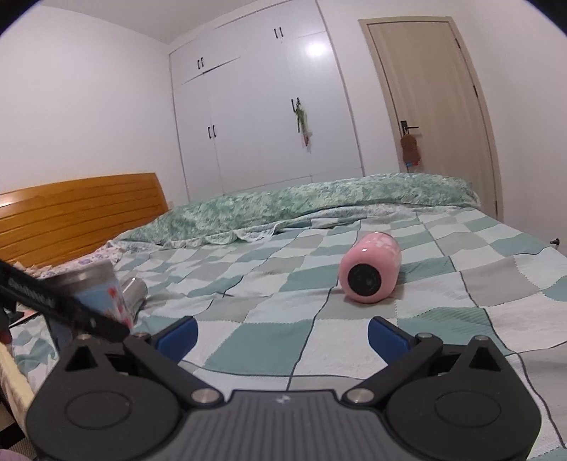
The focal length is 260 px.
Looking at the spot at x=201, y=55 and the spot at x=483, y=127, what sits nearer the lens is the spot at x=483, y=127.
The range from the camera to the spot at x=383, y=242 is 0.4 metres.
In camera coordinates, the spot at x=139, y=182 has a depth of 1.9 metres.
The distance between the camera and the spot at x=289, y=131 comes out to 2.1 metres.
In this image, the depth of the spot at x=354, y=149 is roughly 1.9 metres.
